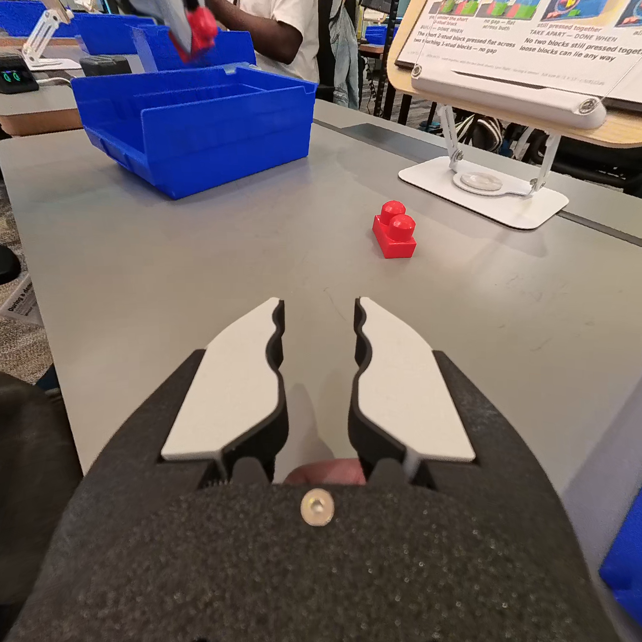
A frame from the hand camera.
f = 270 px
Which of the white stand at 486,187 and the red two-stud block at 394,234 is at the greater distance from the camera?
The white stand
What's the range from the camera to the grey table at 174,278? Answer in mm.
266 mm
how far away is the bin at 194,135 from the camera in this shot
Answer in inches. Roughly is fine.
13 in
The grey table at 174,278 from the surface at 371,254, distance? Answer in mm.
209 mm
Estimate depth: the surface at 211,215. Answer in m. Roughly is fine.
0.35 m
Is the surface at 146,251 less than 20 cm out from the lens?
No
